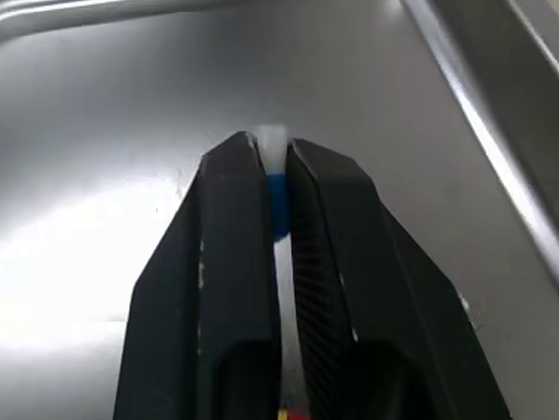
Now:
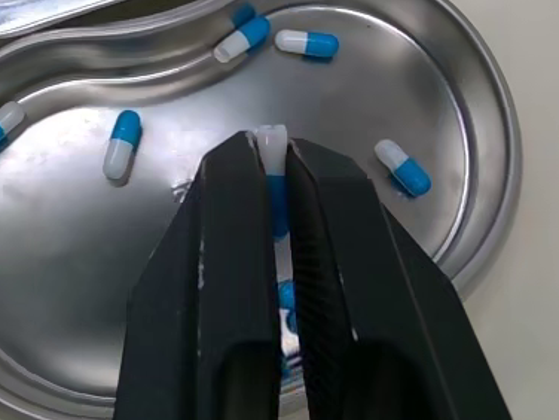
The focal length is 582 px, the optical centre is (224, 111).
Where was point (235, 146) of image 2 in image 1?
on the gripper
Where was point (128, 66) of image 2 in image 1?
moved
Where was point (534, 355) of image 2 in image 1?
out of view
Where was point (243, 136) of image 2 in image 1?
on the gripper
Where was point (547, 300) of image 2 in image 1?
out of view
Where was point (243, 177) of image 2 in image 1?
on the gripper
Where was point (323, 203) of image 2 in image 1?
on the gripper
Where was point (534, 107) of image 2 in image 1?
out of view
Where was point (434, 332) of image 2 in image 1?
on the gripper
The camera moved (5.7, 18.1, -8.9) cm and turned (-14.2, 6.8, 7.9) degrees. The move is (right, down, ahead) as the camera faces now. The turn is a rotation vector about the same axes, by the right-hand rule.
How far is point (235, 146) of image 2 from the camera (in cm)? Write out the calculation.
Same point in image 1: it moves with the camera, so can't triangulate
Depth ≈ 9.2 cm
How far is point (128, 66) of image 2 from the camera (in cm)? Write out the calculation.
Same point in image 1: it moved, so can't triangulate
Depth ≈ 18.5 cm
